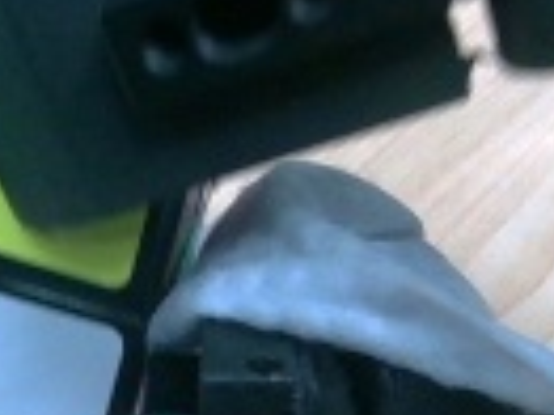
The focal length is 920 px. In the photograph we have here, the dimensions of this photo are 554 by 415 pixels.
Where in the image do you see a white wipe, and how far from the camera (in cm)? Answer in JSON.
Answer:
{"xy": [386, 285], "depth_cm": 10.1}

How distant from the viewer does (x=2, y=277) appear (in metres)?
0.071

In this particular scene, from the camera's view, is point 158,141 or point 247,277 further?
point 247,277

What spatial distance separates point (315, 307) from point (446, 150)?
214 millimetres

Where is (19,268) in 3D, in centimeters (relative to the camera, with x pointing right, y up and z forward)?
(-2.0, -0.5, 7.1)

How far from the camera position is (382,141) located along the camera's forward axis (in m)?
0.303

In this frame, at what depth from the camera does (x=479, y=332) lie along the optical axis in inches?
3.82

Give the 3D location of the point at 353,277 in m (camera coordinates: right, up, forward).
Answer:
(0.008, -0.008, 0.101)

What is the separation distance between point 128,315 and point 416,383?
0.034m

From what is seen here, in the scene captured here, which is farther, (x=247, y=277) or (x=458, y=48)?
(x=247, y=277)

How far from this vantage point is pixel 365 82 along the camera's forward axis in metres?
0.056

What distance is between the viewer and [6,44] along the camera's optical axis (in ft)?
0.190

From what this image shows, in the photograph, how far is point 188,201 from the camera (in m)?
0.070

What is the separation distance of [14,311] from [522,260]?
210 millimetres

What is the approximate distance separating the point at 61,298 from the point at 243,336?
1.14 inches

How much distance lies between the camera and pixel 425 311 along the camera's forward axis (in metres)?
0.098

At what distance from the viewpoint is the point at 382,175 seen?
0.950ft
